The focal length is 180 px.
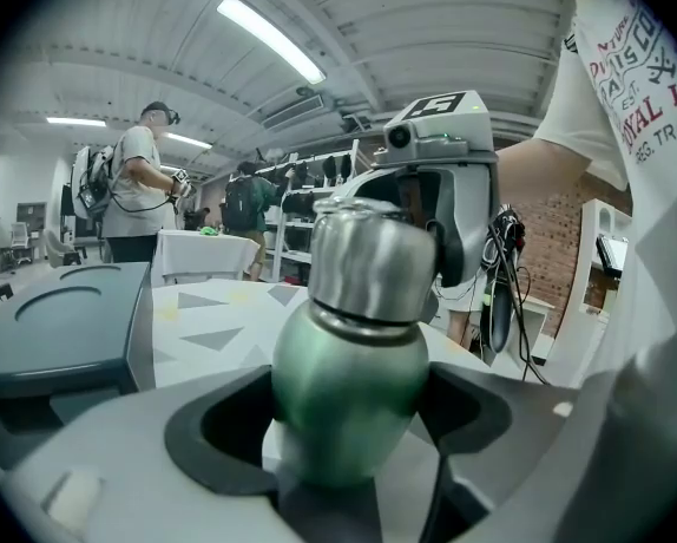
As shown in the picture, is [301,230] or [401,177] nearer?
[401,177]

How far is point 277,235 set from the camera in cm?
237.2

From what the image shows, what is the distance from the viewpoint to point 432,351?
0.241m

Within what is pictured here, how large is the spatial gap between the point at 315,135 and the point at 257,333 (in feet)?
10.932

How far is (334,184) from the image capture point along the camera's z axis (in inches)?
78.25

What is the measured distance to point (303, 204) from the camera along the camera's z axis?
215.8cm

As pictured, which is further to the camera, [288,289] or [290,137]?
[290,137]

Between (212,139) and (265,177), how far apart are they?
2.550 m

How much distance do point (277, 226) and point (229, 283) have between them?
2.225 meters

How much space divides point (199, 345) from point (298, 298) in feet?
0.735

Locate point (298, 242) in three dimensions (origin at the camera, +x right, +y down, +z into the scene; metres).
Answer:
(-0.609, -0.448, 2.693)

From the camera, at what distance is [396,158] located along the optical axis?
0.130 meters

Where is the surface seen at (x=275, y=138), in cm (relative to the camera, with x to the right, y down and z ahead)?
(-121.9, -254.3, 288.2)

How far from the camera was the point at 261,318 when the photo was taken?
10.17 inches

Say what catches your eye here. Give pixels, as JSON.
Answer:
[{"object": "travel cup", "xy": [349, 372]}]

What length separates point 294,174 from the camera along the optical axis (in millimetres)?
2179

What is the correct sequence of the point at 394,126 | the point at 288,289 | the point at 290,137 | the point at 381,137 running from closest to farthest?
the point at 394,126, the point at 288,289, the point at 381,137, the point at 290,137

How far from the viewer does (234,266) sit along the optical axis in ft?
3.800
